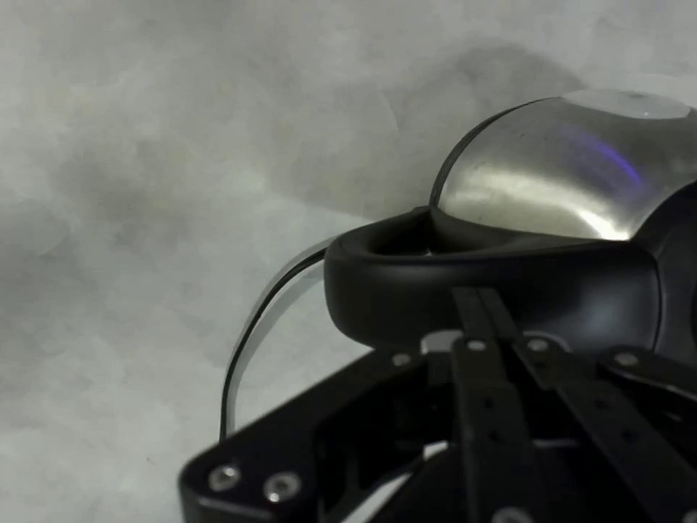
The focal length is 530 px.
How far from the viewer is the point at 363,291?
0.19 m

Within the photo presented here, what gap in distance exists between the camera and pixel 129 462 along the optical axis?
0.46 meters

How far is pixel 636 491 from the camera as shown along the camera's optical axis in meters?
0.07

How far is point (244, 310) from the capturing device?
41.9cm

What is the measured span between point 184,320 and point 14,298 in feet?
0.43

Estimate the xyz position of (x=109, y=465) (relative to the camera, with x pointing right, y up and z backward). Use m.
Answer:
(-0.199, -0.171, -0.460)

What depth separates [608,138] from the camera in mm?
204

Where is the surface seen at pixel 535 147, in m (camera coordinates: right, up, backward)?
(0.083, 0.051, -0.232)

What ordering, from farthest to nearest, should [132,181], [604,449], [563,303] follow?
1. [132,181]
2. [563,303]
3. [604,449]

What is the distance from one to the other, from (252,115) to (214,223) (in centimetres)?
8.4

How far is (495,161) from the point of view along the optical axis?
9.99 inches

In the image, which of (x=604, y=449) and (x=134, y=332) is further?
(x=134, y=332)

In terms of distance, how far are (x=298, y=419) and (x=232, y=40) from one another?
1.095 feet

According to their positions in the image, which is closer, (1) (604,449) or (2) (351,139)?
(1) (604,449)

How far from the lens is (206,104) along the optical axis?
0.38 meters

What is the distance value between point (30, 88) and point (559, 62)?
0.37 m

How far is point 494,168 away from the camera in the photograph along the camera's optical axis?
0.25m

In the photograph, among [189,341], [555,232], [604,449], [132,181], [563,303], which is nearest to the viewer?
[604,449]

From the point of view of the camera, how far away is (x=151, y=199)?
40.3 cm

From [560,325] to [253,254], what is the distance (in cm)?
28.1

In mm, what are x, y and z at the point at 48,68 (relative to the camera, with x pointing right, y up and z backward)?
(-207, 134, -385)

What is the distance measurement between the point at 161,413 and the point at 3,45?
0.29 meters

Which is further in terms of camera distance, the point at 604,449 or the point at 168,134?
the point at 168,134
